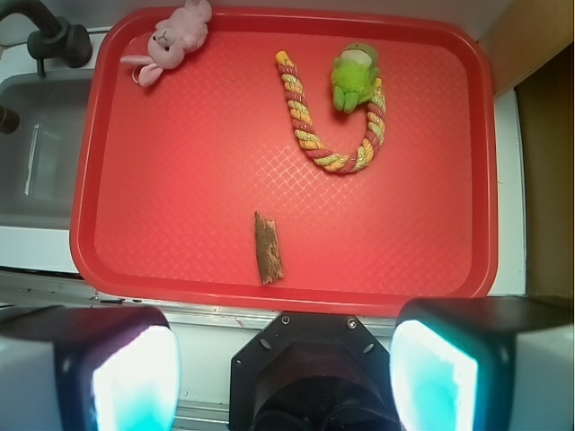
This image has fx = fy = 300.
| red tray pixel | 90,162 |
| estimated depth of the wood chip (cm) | 27.1 |
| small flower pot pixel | not in frame |
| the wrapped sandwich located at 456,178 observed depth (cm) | wrapped sandwich not found |
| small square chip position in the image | not in view |
